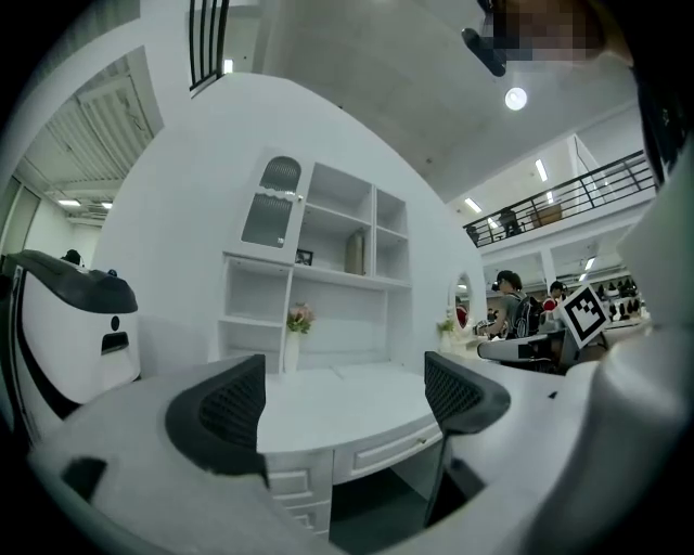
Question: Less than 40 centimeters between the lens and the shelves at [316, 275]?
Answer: no

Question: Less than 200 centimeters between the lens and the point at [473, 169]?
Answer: no

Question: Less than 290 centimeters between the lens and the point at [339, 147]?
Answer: yes

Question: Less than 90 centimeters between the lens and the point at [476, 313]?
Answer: no

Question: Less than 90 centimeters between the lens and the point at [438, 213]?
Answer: no

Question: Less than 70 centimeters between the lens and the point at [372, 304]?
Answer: no

